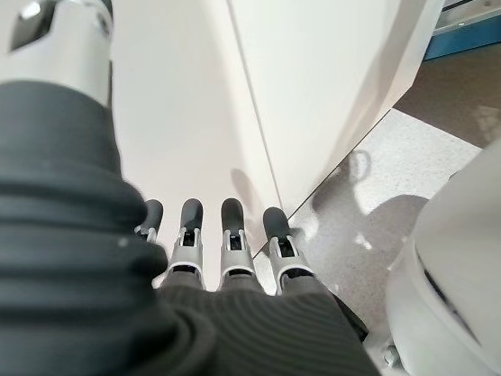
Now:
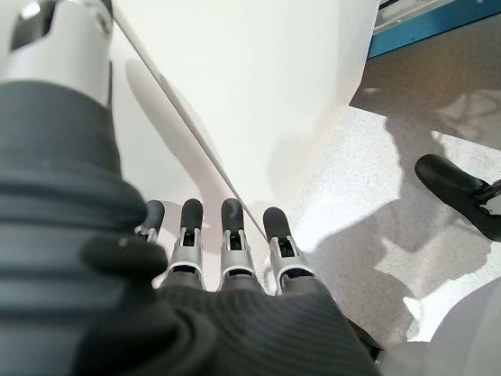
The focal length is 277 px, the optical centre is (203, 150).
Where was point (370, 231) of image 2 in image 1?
[388, 231]
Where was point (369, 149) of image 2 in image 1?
[407, 154]
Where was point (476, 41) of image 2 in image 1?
out of view
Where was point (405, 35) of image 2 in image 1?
[465, 40]
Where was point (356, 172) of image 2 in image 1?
[387, 174]
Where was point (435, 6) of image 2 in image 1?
[500, 14]
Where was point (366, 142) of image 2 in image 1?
[404, 146]
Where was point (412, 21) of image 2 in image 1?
[475, 26]
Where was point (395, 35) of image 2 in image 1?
[455, 39]
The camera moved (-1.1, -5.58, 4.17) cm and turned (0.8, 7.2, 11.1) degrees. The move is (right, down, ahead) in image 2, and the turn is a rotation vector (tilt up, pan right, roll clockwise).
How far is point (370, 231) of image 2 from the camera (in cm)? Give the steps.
Same point in image 1: (388, 231)
Lens distortion: small
Corrected for the turn = (388, 231) rotated by (-0.8, -7.2, -11.1) degrees = (353, 198)
Shift in y = 198 − 231 = -33 px
Pixels from centre = 198 − 150 = 48 px
Depth = (focal length × move down − pixels from centre × move ahead) / shift = (277 × (-5.58) − 48 × 4.17) / (-33) = (-1545.66 − 200.16) / (-33) = -1745.82 / (-33) = 52.9 cm
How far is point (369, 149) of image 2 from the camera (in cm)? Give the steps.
Same point in image 1: (407, 154)
Lens distortion: too large to triangulate
Depth by eye ≈ 60.1 cm
